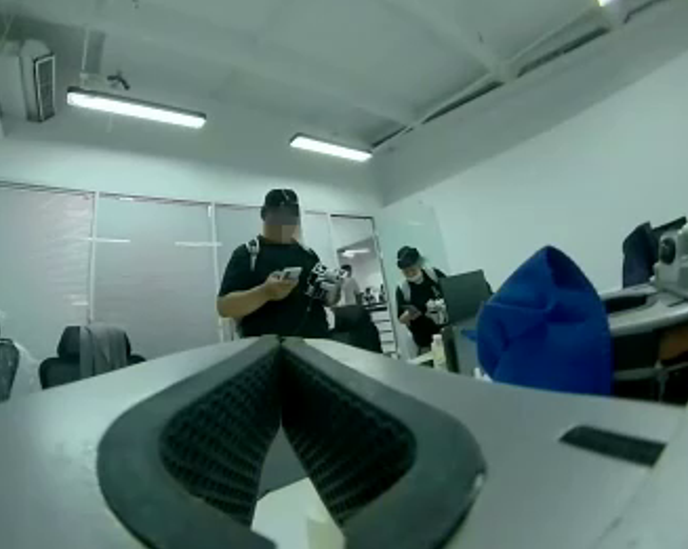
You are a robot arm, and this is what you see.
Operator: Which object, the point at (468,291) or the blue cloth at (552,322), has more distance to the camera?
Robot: the point at (468,291)
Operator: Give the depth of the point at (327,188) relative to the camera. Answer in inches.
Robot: 165.0in
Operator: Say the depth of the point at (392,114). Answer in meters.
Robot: 3.786m
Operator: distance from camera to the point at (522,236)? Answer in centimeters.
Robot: 361.6cm
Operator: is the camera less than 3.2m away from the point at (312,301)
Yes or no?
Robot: yes
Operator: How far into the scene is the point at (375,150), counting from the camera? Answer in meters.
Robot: 4.479m
